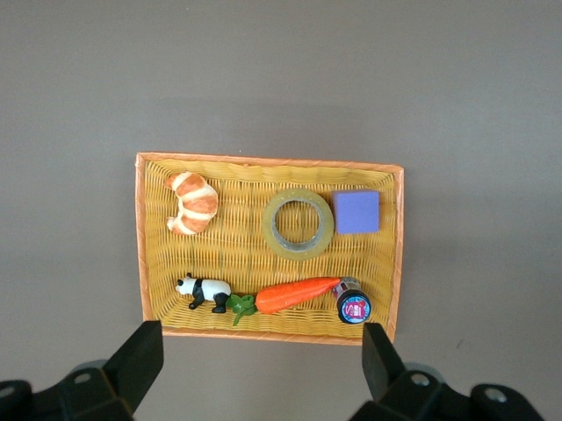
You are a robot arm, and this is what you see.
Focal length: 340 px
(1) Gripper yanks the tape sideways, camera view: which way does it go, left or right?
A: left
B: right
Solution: A
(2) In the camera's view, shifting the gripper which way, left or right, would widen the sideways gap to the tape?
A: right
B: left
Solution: B
